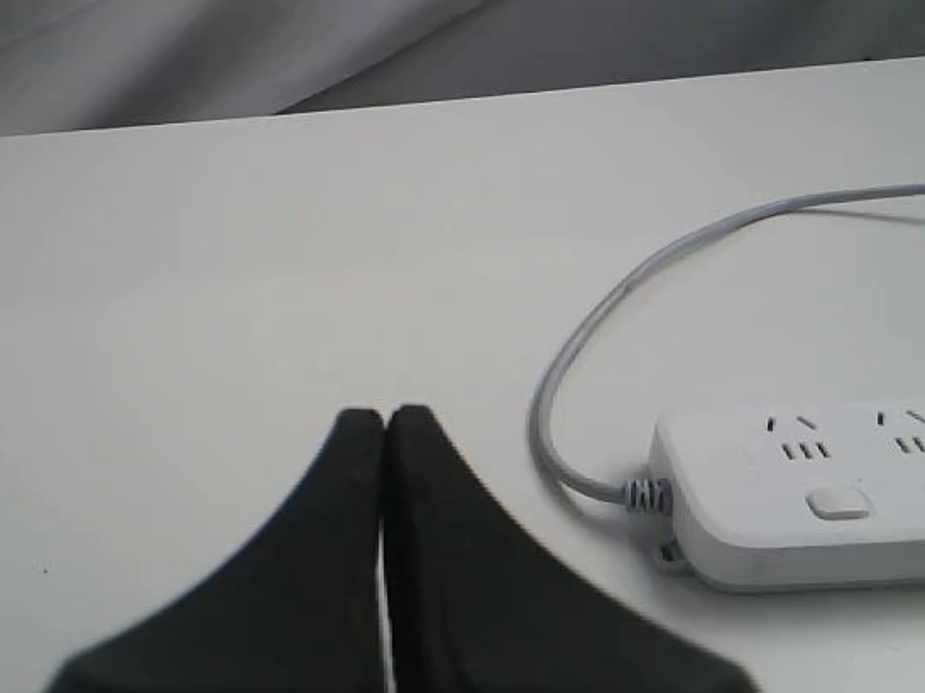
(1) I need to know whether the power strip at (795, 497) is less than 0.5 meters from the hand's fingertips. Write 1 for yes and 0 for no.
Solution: 1
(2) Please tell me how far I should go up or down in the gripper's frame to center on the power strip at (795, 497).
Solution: down by 0.103 meters
